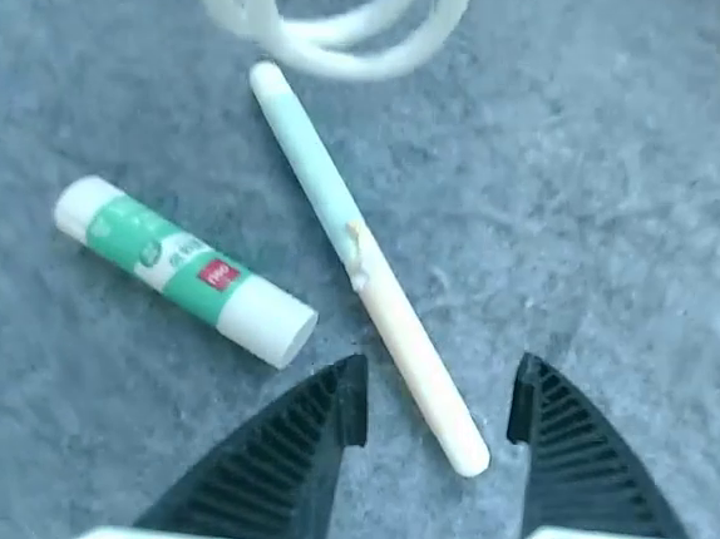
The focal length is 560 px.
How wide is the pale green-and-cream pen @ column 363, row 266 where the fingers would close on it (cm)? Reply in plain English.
The pale green-and-cream pen @ column 363, row 266 has a width of 1.2 cm.
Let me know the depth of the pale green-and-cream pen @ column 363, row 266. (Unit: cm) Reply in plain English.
The distance from the camera to the pale green-and-cream pen @ column 363, row 266 is 16.9 cm.
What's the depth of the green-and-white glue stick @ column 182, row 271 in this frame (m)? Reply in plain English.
The distance from the camera to the green-and-white glue stick @ column 182, row 271 is 0.160 m.
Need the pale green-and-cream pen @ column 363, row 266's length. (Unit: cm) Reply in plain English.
The maximum extent of the pale green-and-cream pen @ column 363, row 266 is roughly 14.5 cm.
